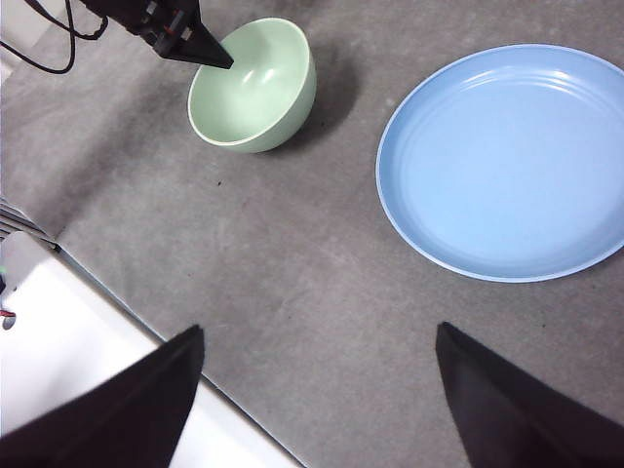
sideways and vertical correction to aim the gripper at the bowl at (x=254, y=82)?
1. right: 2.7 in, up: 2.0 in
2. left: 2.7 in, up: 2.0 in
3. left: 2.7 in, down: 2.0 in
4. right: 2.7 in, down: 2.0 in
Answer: 2
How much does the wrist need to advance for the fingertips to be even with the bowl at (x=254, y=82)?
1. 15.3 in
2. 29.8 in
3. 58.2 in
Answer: 1
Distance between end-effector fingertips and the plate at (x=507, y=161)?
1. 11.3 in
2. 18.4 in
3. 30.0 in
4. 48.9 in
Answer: 1
